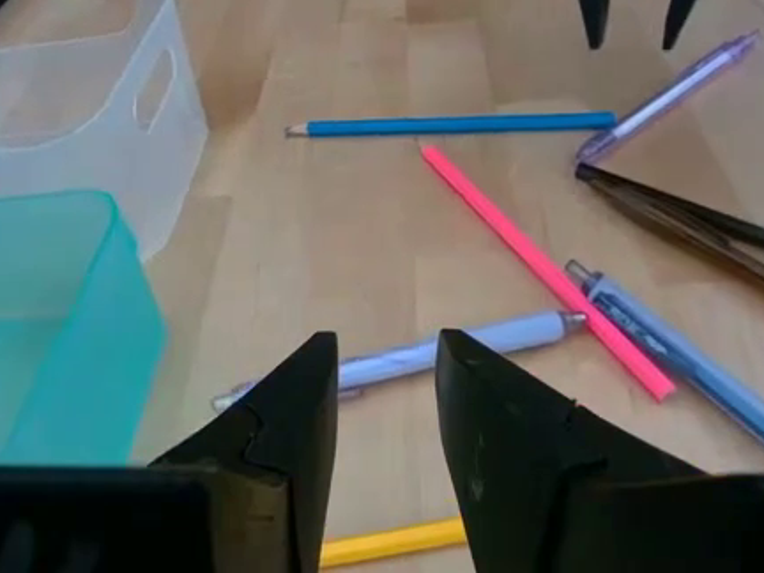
Is the lavender pen @ 733,50 positioned less than 20 inches from the arm's fingertips?

yes

Is the blue pen @ 651,333 positioned less than 10 inches from the arm's fingertips?

yes

Is the pink-red stick positioned less than 10 inches from the arm's fingertips?

yes

